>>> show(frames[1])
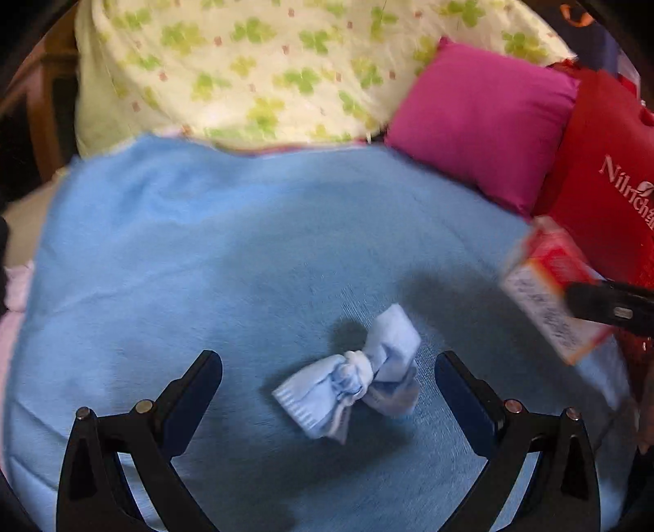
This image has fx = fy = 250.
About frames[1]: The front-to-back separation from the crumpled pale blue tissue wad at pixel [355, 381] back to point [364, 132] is 49 centimeters.
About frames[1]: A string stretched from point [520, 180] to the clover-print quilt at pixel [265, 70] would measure 67 centimeters.
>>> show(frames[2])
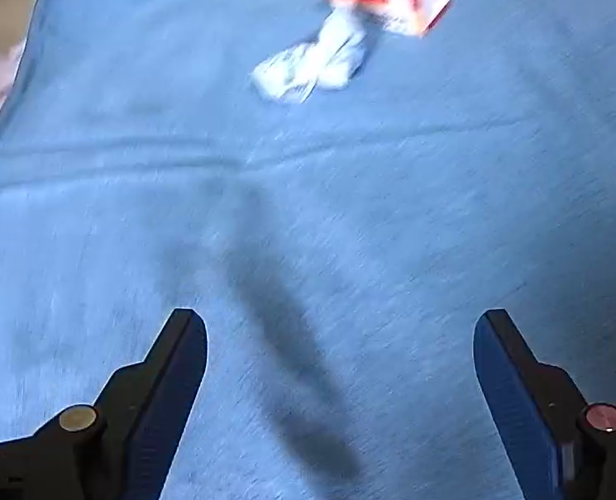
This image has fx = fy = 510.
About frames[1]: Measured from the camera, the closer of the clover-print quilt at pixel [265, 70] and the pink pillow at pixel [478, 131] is the pink pillow.
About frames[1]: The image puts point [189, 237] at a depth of 23 centimeters.
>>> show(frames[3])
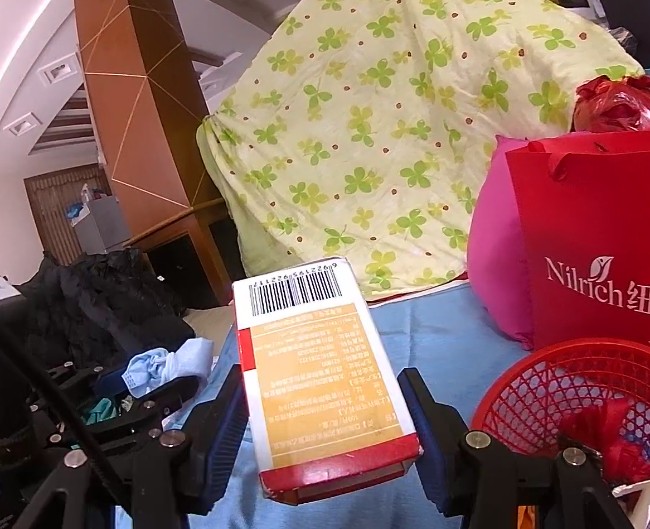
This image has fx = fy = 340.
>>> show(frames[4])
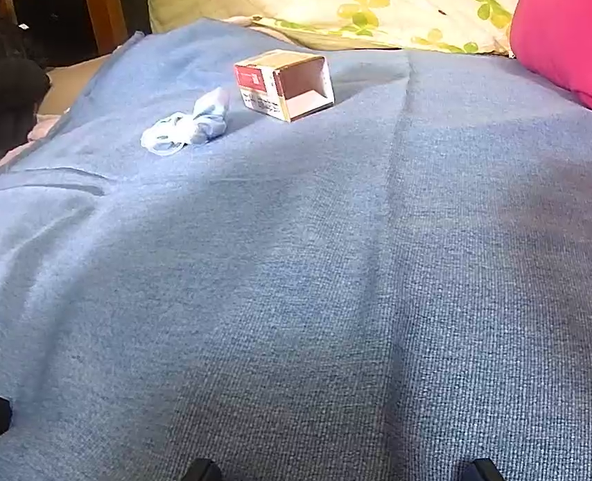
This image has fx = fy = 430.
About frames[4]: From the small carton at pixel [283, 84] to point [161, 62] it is 40 centimeters.
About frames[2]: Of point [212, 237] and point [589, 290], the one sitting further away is point [212, 237].
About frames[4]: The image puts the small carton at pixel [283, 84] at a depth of 33 centimeters.
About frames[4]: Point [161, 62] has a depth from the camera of 63 centimeters.
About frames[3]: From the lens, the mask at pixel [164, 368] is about 21 centimeters away.
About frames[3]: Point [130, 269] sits 118 centimeters from the camera.
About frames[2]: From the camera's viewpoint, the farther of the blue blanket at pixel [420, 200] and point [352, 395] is the blue blanket at pixel [420, 200].
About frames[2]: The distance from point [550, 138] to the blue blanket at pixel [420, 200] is 8 centimeters.
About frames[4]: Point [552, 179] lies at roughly 22 centimeters from the camera.
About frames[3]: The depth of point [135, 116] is 114 centimeters.
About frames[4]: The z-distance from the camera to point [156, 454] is 11 centimeters.
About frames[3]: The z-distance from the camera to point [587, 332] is 34 centimeters.
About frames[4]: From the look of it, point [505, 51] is 71 centimeters from the camera.
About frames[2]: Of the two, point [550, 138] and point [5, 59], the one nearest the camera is point [550, 138].
